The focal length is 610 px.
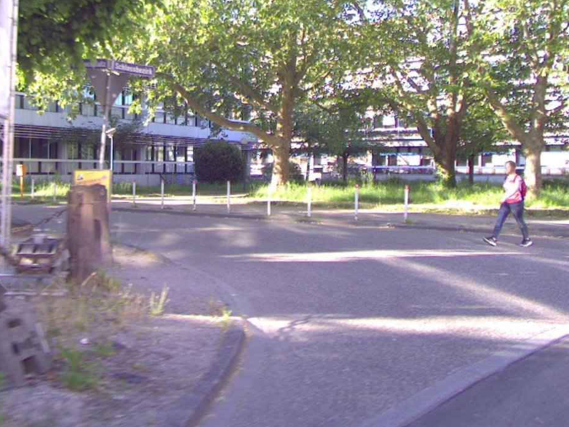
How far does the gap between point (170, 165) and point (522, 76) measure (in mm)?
24399

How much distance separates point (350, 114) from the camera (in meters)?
39.3

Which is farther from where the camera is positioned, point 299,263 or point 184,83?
point 184,83

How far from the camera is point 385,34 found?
26145 millimetres

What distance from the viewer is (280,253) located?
1037 cm

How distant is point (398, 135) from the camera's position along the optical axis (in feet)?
227

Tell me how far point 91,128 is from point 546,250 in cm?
2808

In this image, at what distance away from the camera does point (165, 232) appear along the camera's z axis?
13009 mm

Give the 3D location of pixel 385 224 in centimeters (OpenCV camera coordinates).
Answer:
(245, 24, 1614)

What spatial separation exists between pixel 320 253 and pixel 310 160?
57.8 metres

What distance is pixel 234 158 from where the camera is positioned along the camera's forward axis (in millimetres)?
42917

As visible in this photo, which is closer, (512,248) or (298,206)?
(512,248)

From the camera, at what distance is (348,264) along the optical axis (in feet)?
30.6

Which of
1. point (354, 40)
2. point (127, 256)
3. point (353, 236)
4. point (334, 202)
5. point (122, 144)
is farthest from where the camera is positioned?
point (122, 144)

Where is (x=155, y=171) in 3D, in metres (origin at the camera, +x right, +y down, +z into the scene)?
(-9.64, -2.99, 44.83)

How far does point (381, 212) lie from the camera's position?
19061mm

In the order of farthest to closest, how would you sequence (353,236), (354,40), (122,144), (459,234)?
(122,144) > (354,40) > (459,234) > (353,236)

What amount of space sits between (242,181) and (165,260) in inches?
1232

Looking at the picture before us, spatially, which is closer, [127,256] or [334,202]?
[127,256]

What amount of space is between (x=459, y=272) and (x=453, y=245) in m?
2.73

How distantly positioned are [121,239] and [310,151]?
5659 cm

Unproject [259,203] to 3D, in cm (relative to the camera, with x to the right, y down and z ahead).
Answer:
(-95, -32, 2214)

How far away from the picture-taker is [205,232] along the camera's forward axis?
42.9ft
